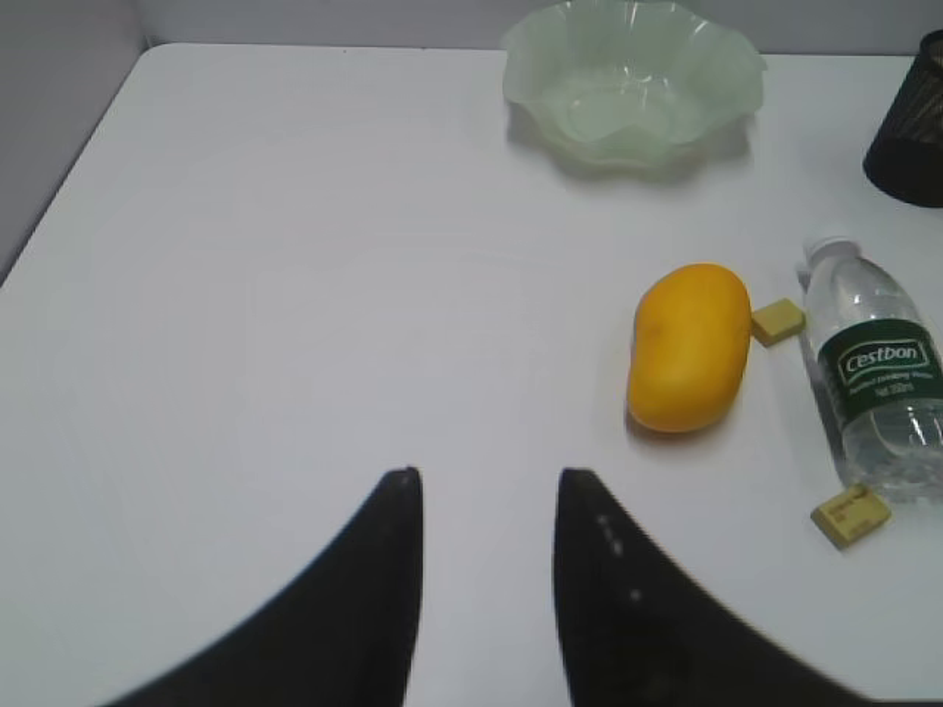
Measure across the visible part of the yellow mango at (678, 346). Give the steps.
Physical size: about 5.9 cm
Opposite edges: (634, 342), (745, 354)
Size in the image = sqrt((745 - 634)^2 + (354 - 342)^2) = 112 px
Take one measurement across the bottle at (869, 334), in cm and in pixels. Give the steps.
Physical size: about 15.7 cm
Opposite edges: (844, 239), (913, 498)
Size in the image = sqrt((913 - 844)^2 + (498 - 239)^2) = 268 px
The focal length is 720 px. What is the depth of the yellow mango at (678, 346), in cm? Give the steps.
Depth = focal length * physical size / size in the image = 720 * 5.9 / 112 = 37.9 cm
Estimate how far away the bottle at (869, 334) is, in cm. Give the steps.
Depth = focal length * physical size / size in the image = 720 * 15.7 / 268 = 42.2 cm
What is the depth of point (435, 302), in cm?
47.1
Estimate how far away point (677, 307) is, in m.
0.41
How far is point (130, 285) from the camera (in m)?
0.48
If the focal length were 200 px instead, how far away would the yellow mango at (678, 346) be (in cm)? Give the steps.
Depth = focal length * physical size / size in the image = 200 * 5.9 / 112 = 10.5 cm
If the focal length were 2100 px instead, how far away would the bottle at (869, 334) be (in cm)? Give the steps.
Depth = focal length * physical size / size in the image = 2100 * 15.7 / 268 = 123.0 cm
